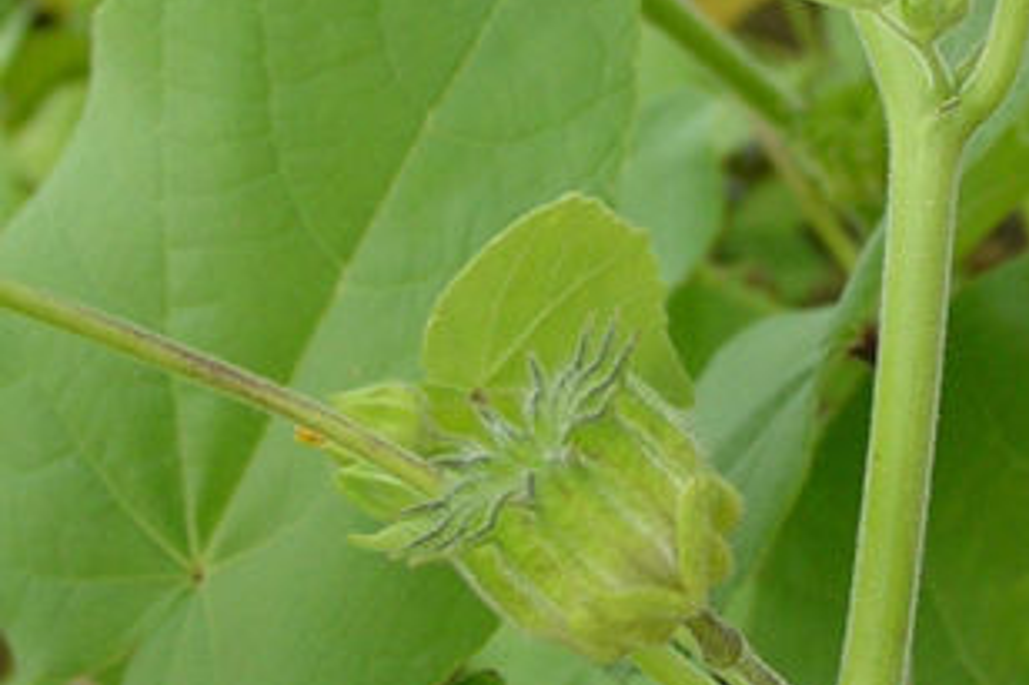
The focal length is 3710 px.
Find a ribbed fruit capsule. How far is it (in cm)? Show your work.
Position in the image: (579, 509)
Opposite edges: (402, 512), (726, 536)
Span in pixels = sqrt((726 - 402)^2 + (536 - 512)^2) = 325 px
Actual span ≈ 2.4 cm
Depth = focal length * actual span / span in pixels = 3710 * 2.4 / 325 = 27.4 cm
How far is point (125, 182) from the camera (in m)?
0.349
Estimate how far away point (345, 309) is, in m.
0.345
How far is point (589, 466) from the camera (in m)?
0.269
